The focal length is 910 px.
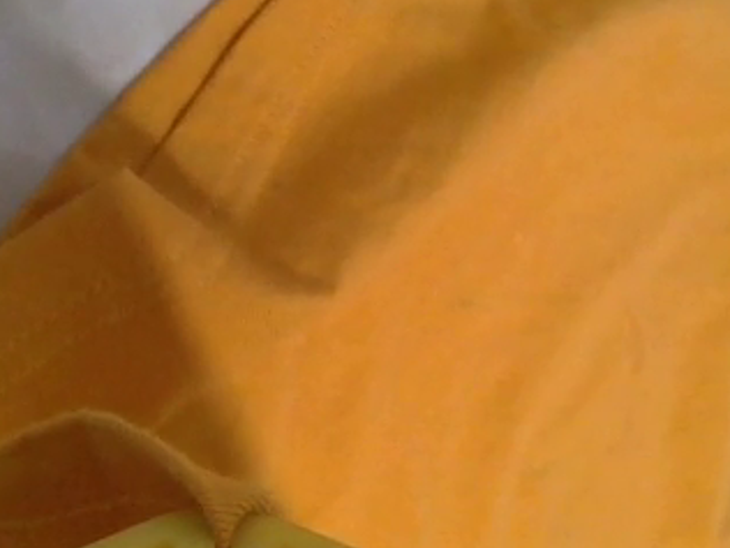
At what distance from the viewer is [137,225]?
158 millimetres

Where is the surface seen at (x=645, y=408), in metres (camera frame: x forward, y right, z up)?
(0.307, 0.087, -0.042)

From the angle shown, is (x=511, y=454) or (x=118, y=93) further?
(x=511, y=454)

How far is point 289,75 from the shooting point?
18.1 centimetres

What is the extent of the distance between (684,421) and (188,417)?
204mm

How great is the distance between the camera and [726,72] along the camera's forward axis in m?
0.295

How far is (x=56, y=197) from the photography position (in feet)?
0.490

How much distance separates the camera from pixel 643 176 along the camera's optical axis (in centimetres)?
27.9

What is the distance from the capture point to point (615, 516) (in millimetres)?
306

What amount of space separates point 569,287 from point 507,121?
0.202 ft

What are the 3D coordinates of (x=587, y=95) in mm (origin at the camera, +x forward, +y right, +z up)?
(247, 57, 47)

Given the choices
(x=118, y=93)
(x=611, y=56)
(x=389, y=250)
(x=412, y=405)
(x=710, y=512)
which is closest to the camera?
(x=118, y=93)

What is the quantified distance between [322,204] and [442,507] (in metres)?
0.095

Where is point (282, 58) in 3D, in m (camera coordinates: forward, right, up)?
(0.178, -0.016, 0.043)

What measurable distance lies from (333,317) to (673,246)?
0.144 m

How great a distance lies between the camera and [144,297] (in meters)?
0.163

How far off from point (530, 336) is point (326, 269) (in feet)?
0.270

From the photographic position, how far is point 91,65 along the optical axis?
0.150 m

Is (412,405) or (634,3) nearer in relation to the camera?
(412,405)

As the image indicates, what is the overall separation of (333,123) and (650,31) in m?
0.113

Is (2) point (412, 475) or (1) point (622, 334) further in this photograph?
(1) point (622, 334)

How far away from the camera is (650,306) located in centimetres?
29.6

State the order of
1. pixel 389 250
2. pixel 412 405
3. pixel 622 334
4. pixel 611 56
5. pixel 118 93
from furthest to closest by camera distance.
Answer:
pixel 622 334, pixel 611 56, pixel 412 405, pixel 389 250, pixel 118 93
